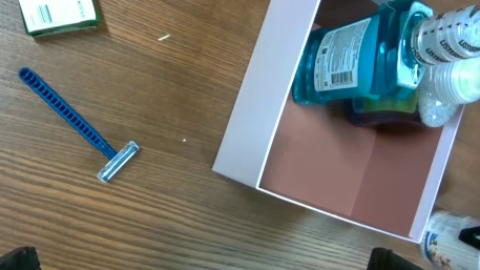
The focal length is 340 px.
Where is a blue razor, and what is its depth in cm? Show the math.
Pixel: (118, 159)
Endpoints: (21, 68), (122, 165)
Size in pixels = sqrt((122 - 21)^2 + (165 - 68)^2) = 140 px
Physical size: about 11.4 cm
Distance from the camera = focal length * physical size / size in pixels = 340 * 11.4 / 140 = 27.7 cm
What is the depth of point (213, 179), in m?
0.343
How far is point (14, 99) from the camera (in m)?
0.280
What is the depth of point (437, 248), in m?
0.424
